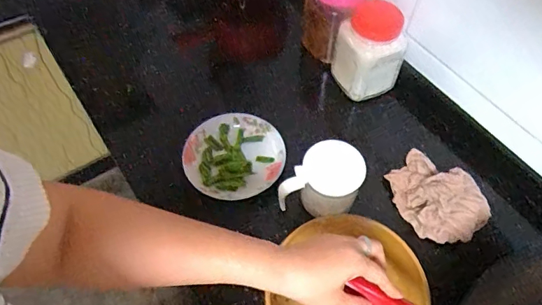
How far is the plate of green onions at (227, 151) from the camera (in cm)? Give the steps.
Endpoints: (181, 157), (286, 157)
True size ≈ 18.8 cm
Size in pixels = 286 - 181 = 105 px
Focal length ≈ 440 px
Distance = focal length · true size / size in pixels = 440 · 18.8 / 105 = 78.8 cm
